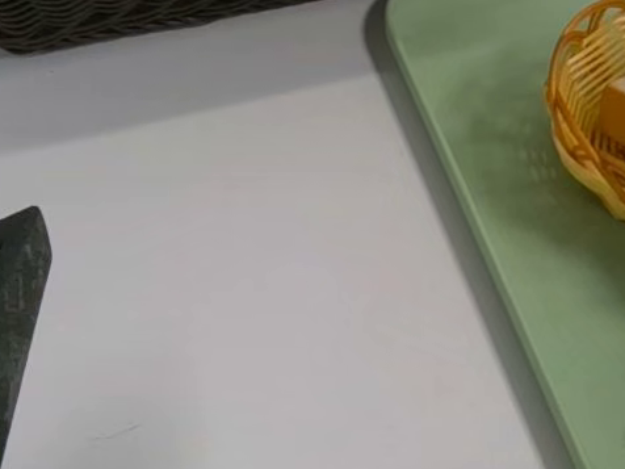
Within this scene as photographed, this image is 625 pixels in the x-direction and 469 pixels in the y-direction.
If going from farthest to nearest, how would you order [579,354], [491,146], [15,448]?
1. [491,146]
2. [579,354]
3. [15,448]

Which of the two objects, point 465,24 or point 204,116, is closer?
point 204,116

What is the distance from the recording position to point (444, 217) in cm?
34.5

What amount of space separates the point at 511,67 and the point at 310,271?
0.136 m

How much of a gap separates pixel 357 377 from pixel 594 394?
0.086m

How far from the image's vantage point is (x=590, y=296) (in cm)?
32.8

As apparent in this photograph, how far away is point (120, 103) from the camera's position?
364mm

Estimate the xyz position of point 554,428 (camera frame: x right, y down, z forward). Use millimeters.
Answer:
(87, 70, 303)

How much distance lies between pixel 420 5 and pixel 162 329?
0.192m

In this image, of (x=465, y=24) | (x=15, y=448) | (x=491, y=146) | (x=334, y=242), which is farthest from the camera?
(x=465, y=24)

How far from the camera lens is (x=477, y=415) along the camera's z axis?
0.304 metres

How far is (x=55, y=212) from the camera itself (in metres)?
0.336

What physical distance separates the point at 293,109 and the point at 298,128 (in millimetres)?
10

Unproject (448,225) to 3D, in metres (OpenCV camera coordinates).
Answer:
(0.055, -0.003, 0.344)

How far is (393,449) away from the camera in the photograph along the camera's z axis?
0.296 meters

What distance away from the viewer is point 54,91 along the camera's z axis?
36.6 cm

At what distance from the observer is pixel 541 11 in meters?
0.399

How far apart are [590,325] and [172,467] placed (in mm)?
164

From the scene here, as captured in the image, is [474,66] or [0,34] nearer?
[0,34]

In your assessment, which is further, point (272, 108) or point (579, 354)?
point (272, 108)

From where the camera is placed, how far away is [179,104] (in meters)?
0.365

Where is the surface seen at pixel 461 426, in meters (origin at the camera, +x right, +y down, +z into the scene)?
(0.053, 0.069, 0.301)

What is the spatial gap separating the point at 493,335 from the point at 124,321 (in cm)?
13.9
